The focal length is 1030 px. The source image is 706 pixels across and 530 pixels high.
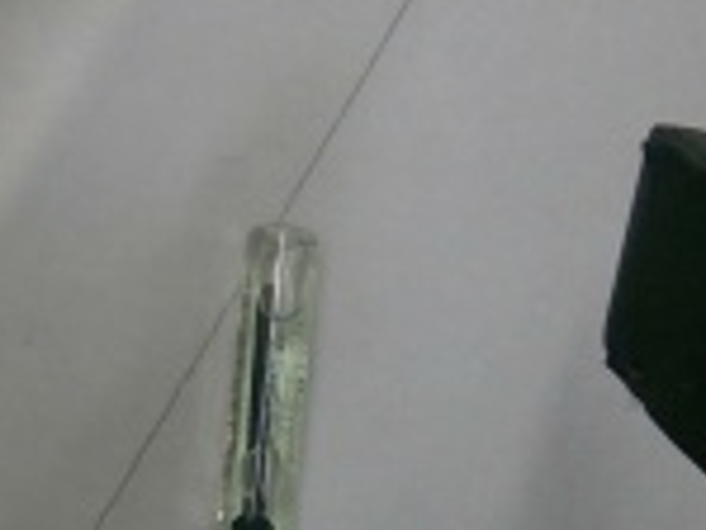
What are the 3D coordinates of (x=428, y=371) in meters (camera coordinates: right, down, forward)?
(0.010, 0.015, 0.147)

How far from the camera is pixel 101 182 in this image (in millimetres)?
146

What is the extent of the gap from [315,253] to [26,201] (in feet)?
0.139

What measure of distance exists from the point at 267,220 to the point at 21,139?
1.50 inches

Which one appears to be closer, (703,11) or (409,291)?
(409,291)

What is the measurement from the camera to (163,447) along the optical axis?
0.136m

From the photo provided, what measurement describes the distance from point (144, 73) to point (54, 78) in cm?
1.4

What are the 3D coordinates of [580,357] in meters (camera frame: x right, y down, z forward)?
(0.030, 0.013, 0.153)

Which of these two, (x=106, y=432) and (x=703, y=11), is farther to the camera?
(x=703, y=11)

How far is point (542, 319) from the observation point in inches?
6.04

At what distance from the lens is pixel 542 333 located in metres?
0.153

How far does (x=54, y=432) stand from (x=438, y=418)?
5.2 cm

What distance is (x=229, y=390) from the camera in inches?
5.54

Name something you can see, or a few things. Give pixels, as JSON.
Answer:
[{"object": "small clear glass vial", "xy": [258, 414]}]

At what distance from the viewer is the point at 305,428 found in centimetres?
14.1

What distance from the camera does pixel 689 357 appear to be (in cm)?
10.0

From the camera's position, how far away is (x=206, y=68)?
0.510 ft
